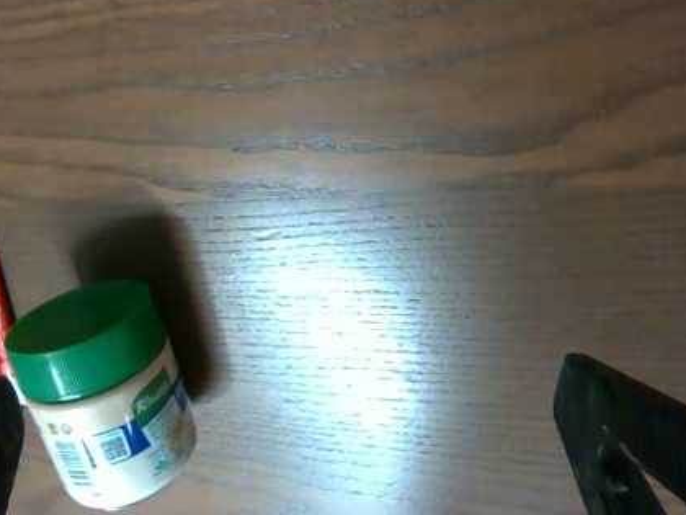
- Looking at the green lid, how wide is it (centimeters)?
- 6 cm
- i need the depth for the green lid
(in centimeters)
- 21 cm
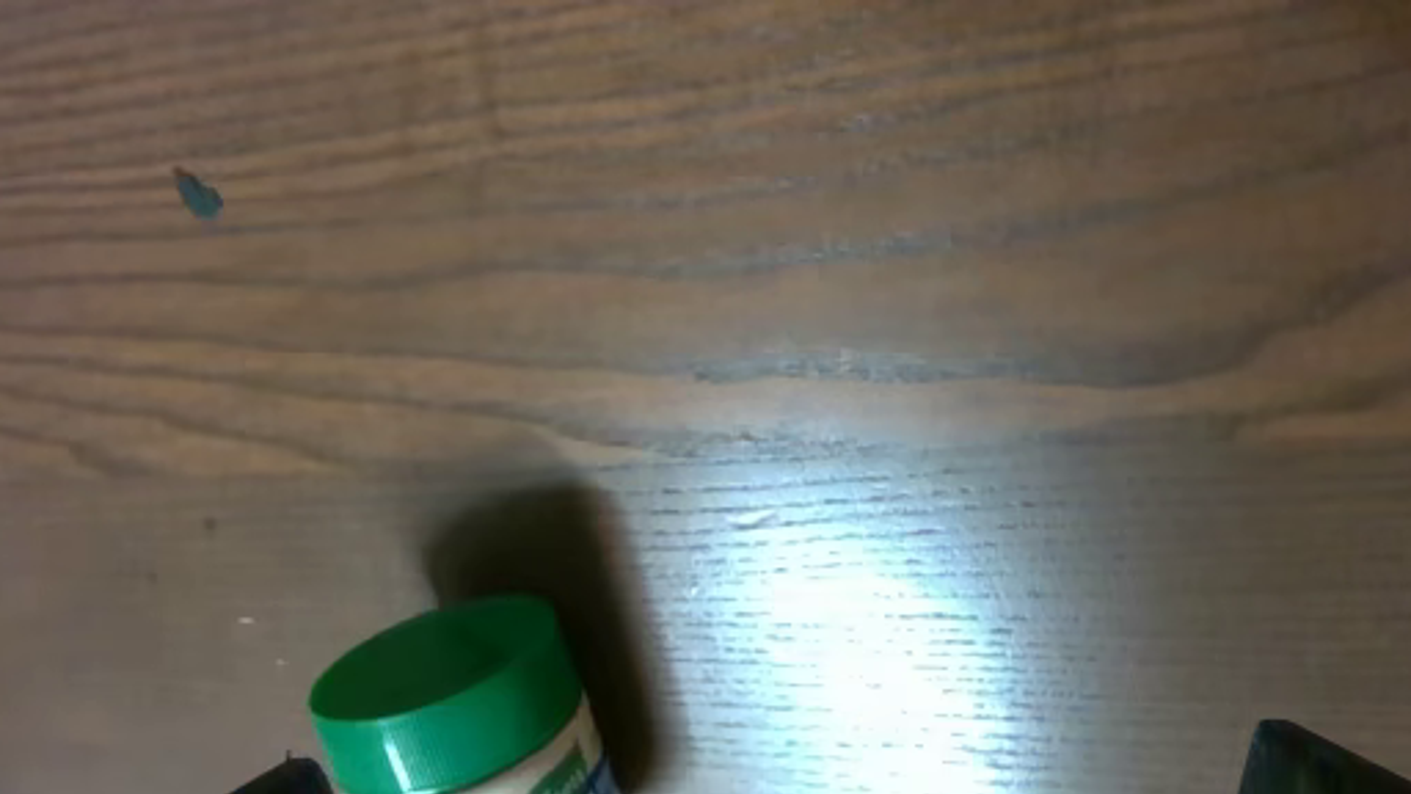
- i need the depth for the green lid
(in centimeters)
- 21 cm
